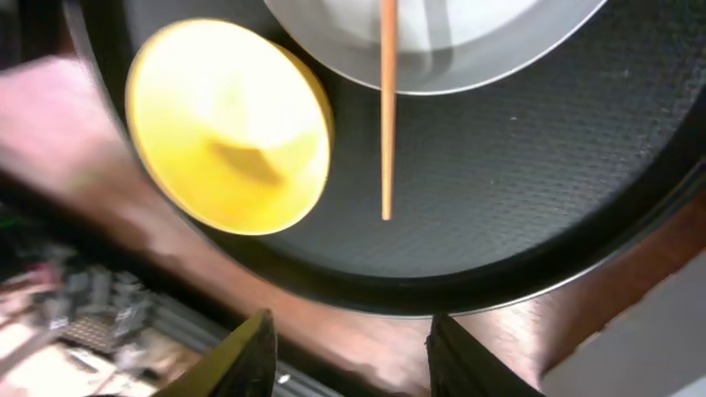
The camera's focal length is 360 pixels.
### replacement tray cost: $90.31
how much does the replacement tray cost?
The replacement tray costs $90.31.

### camera to the point at x=352, y=345 distance pls
A rough figure will do. Answer in a sentence.
It's roughly 320 millimetres from the lens.

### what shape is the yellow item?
round, roughly oval from this view

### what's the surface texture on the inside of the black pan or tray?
fine bumpy, speckled texture

### Please tell me the depth of the point at x=49, y=254 as seen from the camera. A rough figure will do. Answer in a sentence.
Its depth is about 323 millimetres.

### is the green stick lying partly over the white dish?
The stick lies partly over the white dish, but it's orange-brown, not green.

### depth of the chopstick at x=387, y=110
A rough figure will do. Answer in a sentence.
It's 195 millimetres away.

### What distance separates the point at x=504, y=218 from the camera? A rough figure will do. Answer in a sentence.
It's roughly 228 millimetres from the lens.

